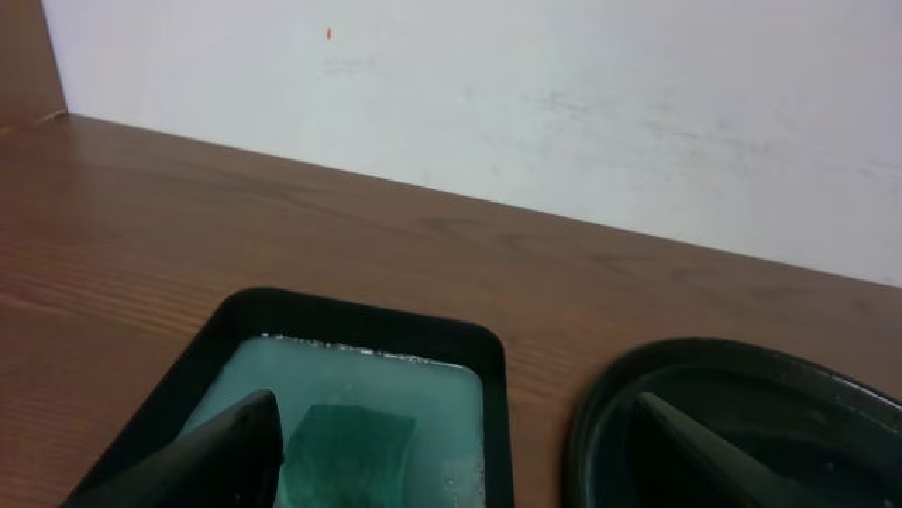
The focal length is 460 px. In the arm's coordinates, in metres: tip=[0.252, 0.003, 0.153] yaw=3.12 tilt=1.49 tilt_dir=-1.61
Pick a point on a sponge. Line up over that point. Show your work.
Sponge: pixel (350, 445)
Going straight down, the gripper lands: below the image
Gap right in the image ≈ -0.028 m
Gap up in the image ≈ 0.089 m
Image right, in the arm's axes = (cos(yaw), sin(yaw)) = (cos(3.12), sin(3.12)) = (-1.000, 0.022)
Image up, in the arm's axes = (-sin(yaw), cos(yaw)) = (-0.022, -1.000)
Move = gap right × image right + gap up × image up = -0.028 × (-1.000, 0.022) + 0.089 × (-0.022, -1.000) = (0.026, -0.090) m
New position = tip + move = (0.252, 0.003) + (0.026, -0.090) = (0.278, -0.087) m
Distance to move = √(0.026² + (-0.090)²) = 0.094 m
Lined up before the move (within 0.02 m)? 0.094 ≥ 0.02, so no
